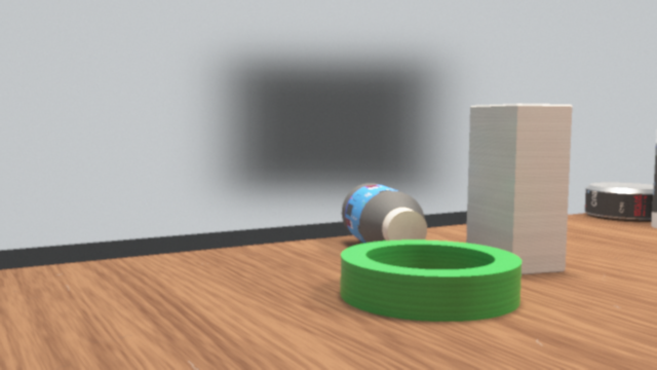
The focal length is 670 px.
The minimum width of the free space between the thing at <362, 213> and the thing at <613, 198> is 10 in.
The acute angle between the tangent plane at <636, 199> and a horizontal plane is 90°.
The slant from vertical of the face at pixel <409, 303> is 0°.
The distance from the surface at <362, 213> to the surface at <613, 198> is 13 in.
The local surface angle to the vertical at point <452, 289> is 0°.
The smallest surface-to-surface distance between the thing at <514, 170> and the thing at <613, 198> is 9 in.
